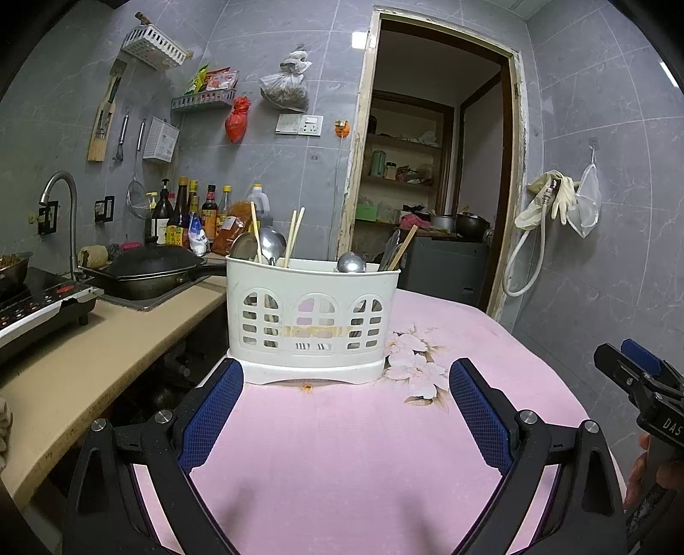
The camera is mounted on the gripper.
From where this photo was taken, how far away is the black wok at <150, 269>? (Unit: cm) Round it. 46 cm
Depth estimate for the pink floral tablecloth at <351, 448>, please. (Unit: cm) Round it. 19 cm
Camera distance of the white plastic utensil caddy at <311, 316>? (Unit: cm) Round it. 25 cm
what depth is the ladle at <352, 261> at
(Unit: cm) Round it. 31 cm
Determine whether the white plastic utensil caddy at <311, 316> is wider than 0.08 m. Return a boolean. True
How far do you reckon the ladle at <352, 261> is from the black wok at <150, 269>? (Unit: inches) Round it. 18 in
